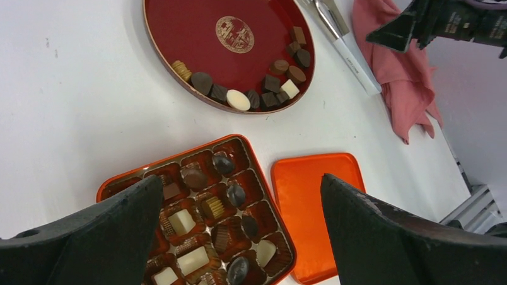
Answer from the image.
<question>whats the distance gripper tips -> the chocolate at pixel (201, 81)
Report lengths in cm. Number only.</question>
<answer>26.1</answer>
<question>whats the distance gripper tips -> the red plate at pixel (190, 17)
Report lengths in cm. Number only.</question>
<answer>35.6</answer>
<question>whats the distance gripper tips -> the round gold emblem at pixel (233, 30)
Report lengths in cm. Number only.</question>
<answer>36.9</answer>
<question>whats the distance gripper tips -> the orange lid at pixel (297, 172)
Report lengths in cm. Number only.</question>
<answer>30.5</answer>
